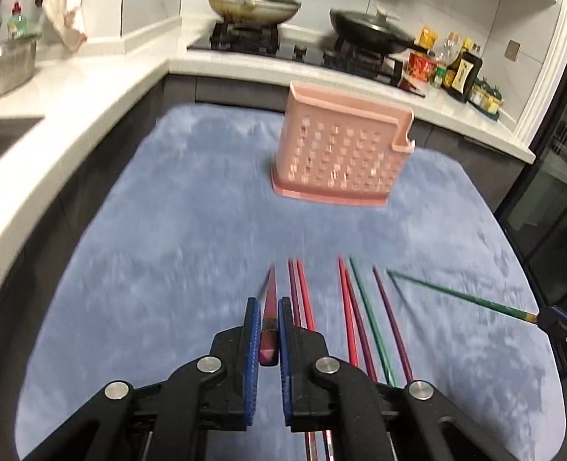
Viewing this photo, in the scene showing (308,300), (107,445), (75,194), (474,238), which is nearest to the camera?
(107,445)

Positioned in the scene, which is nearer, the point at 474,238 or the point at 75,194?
the point at 75,194

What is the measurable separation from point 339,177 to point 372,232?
0.090 meters

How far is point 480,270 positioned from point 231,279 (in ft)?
1.253

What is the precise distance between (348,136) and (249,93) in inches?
19.55

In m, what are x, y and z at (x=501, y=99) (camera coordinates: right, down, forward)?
(0.986, -0.576, 0.996)

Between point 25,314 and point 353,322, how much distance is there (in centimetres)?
39.2

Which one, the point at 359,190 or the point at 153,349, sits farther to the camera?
the point at 359,190

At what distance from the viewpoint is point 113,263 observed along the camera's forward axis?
296mm

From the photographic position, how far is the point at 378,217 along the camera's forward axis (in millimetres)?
439

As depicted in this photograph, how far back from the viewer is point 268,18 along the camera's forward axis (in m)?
0.779

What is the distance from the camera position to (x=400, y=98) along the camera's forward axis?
0.767m

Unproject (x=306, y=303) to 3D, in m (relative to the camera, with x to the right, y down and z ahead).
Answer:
(0.024, 0.077, 0.312)

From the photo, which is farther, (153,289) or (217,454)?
(153,289)

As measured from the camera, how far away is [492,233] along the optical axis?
48.7 cm

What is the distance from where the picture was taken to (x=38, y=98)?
1.354 feet

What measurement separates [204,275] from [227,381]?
0.255 metres

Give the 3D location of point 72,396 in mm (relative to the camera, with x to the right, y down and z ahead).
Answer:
(-185, 151, 190)

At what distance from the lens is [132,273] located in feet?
0.963

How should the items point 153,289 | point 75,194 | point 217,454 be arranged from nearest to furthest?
1. point 217,454
2. point 153,289
3. point 75,194

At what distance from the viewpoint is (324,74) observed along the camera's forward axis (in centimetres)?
74.7

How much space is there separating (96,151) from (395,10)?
4.290 ft

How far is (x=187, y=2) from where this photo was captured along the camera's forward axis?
0.974m
